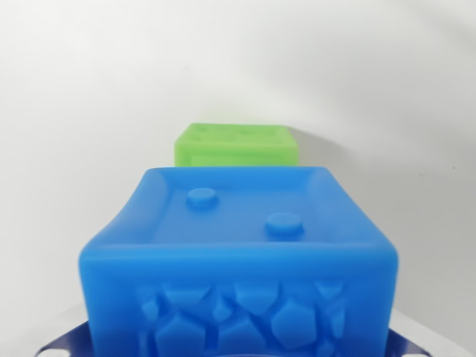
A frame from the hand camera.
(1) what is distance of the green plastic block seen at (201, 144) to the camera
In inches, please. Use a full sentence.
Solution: Relative to the camera, the green plastic block seen at (201, 144) sits at a depth of 6 in.
